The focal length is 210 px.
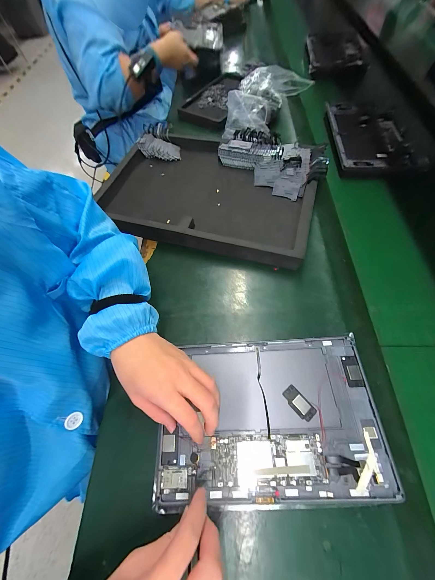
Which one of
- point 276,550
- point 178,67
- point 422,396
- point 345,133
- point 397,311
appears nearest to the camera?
point 276,550

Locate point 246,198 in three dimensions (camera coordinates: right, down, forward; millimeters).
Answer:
(61, -190, 436)

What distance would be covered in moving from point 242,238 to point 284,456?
305mm

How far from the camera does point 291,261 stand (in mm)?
352

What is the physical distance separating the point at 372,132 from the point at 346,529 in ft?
2.504

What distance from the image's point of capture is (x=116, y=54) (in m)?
0.525

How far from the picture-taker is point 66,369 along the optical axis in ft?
0.801

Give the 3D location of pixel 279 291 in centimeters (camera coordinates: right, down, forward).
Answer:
(10.4, 0.2, 35.6)

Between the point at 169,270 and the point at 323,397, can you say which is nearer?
the point at 323,397

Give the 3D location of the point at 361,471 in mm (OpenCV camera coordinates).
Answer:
(155, 194, 227)

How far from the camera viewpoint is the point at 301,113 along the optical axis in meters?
0.560

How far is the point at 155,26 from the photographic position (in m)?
0.648

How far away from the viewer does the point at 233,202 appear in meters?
0.428

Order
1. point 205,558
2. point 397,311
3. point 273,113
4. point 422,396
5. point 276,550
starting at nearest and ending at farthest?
point 205,558, point 276,550, point 422,396, point 397,311, point 273,113

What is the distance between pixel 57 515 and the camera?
772mm

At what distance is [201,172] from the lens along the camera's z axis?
490mm

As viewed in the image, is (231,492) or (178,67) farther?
(178,67)

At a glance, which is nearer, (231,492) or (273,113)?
(231,492)

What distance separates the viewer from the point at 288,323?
327 millimetres

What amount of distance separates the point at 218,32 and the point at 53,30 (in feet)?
1.479

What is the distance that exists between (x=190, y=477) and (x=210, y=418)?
7.1 cm

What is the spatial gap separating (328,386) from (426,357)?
0.549ft

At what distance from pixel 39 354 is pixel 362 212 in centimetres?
55.3
